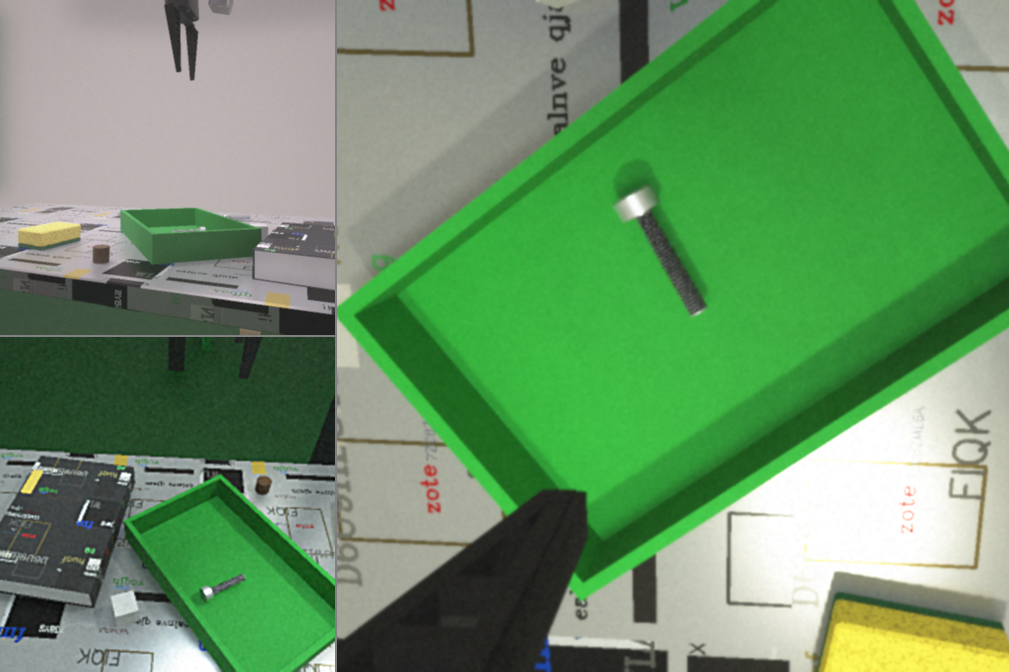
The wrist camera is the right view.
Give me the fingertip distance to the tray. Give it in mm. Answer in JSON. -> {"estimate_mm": 276}
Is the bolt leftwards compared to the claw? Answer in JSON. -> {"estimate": true}
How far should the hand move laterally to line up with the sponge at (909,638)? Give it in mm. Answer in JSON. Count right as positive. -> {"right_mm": 54}
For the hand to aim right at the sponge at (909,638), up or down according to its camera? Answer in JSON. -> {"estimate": "down"}
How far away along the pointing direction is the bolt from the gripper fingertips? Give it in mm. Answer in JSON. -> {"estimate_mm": 265}
